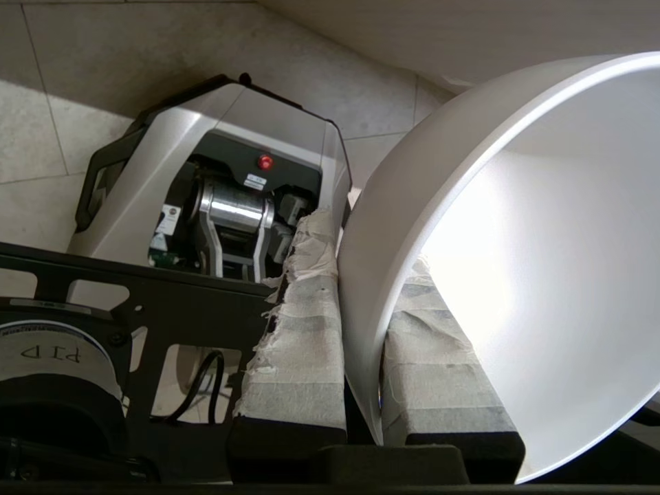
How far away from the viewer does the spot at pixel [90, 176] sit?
Roughly 77.1 centimetres
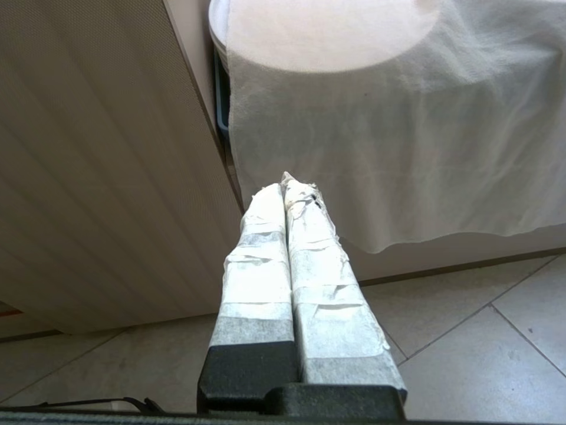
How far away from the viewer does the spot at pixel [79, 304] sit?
Roughly 57.9 centimetres
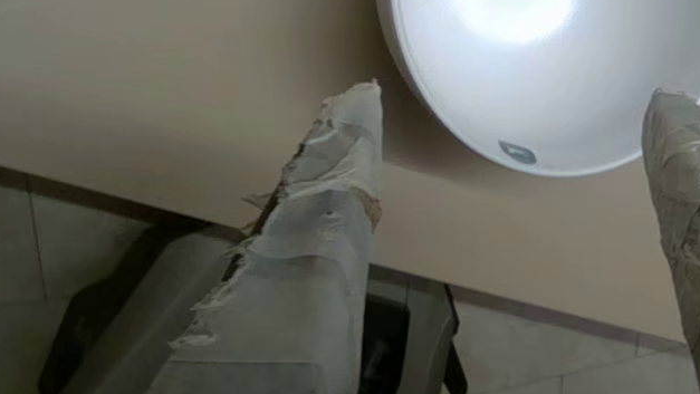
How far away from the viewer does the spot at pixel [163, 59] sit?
Roughly 21.6 centimetres
